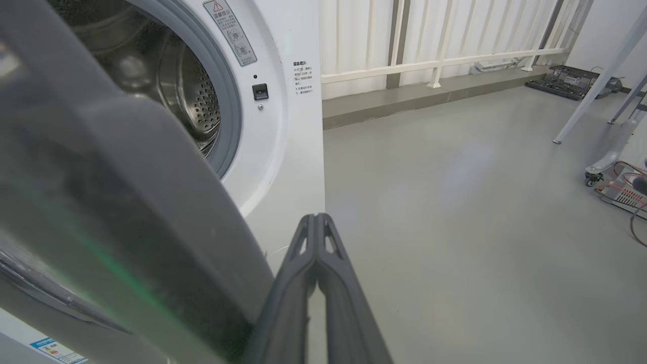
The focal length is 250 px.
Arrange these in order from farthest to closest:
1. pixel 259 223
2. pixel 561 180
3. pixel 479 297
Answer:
pixel 561 180, pixel 479 297, pixel 259 223

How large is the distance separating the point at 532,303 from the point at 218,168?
0.72 metres

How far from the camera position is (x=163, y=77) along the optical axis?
555mm

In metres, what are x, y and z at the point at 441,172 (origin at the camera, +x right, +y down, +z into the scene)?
(0.462, -0.016, 0.974)

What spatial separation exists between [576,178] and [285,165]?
114.7 centimetres

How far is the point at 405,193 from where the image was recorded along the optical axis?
0.88 meters

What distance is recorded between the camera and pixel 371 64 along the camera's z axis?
4.658 ft

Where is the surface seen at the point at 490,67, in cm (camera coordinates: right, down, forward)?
(125.6, -82.2, 184.4)

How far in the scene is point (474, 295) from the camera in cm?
57.1

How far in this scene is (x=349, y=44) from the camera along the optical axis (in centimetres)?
132.5

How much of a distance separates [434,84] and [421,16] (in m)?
0.41

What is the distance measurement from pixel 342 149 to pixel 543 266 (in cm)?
79.9

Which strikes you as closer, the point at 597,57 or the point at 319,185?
the point at 319,185

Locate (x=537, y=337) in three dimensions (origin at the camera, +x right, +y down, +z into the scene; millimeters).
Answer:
(439, 329, 488)

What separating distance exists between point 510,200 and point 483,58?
4.431ft

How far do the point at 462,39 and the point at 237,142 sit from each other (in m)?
1.77

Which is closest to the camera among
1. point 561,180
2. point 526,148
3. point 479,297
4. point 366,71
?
point 479,297

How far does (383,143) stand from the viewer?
1.20m

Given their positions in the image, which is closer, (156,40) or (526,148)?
(156,40)

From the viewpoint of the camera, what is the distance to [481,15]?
152.6cm

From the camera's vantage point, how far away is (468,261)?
2.123 ft

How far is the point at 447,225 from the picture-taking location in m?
0.75

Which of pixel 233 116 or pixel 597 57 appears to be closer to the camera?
pixel 233 116
